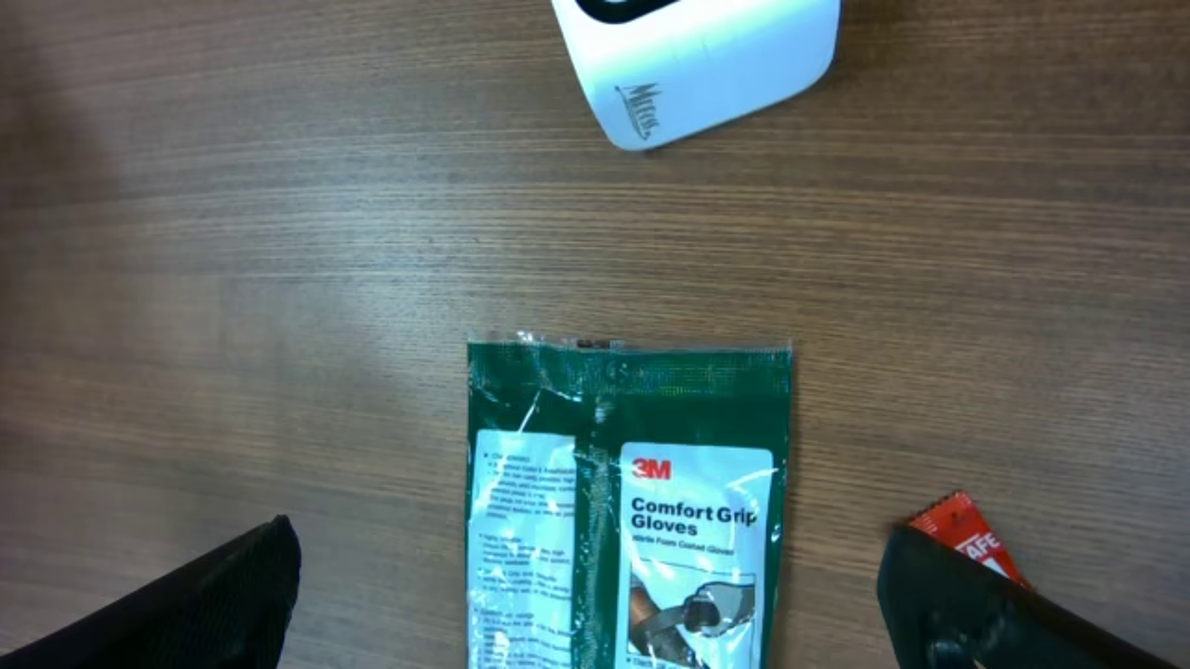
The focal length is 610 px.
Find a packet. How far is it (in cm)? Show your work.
Position in the image: (629, 439)
Opposite edges: (467, 502), (781, 506)
Size in pixels = √((781 − 467)² + (506 − 502)²) = 314 px
Real size ≈ 13.6 cm
Depth = focal length × real size / size in pixels = 610 × 13.6 / 314 = 26.4 cm
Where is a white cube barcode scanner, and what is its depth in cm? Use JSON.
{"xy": [683, 62], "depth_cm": 19.9}
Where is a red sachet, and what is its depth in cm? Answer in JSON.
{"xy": [952, 521], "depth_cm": 22.5}
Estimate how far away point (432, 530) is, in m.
0.284
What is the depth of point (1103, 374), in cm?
21.6
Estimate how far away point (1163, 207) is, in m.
0.212
